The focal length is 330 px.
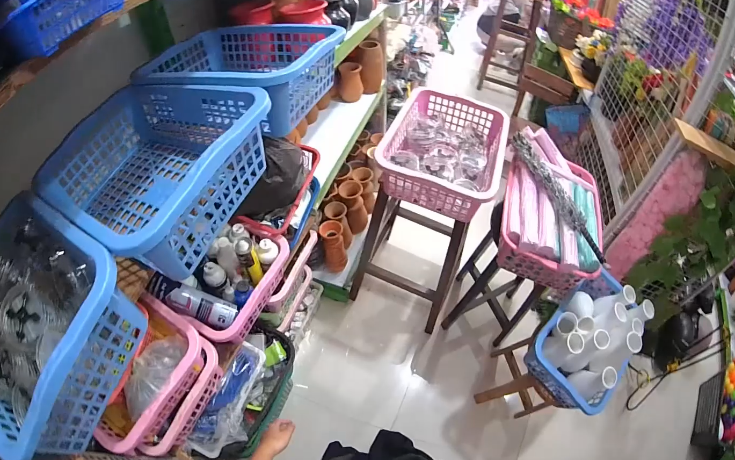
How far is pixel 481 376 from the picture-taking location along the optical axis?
127.9 cm

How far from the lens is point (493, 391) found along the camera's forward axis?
1.160 m

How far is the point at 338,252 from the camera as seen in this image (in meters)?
1.370

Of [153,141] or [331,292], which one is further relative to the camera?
[331,292]

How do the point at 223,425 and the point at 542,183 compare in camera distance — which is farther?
the point at 542,183

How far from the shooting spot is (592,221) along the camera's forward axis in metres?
0.795

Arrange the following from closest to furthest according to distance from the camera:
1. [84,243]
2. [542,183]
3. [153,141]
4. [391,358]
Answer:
1. [84,243]
2. [153,141]
3. [542,183]
4. [391,358]

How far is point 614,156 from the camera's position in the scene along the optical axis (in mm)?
1121

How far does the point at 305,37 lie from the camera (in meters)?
0.647

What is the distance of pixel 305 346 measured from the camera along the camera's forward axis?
4.555 ft

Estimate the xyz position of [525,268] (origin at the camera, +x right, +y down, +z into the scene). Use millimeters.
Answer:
(426, 106, 810)

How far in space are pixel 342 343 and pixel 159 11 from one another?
4.758 ft

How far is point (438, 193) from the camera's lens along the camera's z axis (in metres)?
0.790

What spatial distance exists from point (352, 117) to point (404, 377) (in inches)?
44.76

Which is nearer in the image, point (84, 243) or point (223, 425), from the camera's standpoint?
point (84, 243)

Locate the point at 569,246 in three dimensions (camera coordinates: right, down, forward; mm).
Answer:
(499, 44, 701)

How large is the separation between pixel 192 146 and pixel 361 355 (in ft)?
3.798

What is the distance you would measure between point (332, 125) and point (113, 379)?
3.913ft

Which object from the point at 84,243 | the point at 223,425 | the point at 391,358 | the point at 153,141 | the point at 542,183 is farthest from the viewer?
the point at 391,358

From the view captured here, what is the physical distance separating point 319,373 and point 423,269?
2.294 feet

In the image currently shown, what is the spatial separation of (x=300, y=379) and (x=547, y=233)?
3.797ft

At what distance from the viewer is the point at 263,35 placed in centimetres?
66.4

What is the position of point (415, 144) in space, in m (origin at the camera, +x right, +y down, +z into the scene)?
(0.143, -0.251, 0.948)
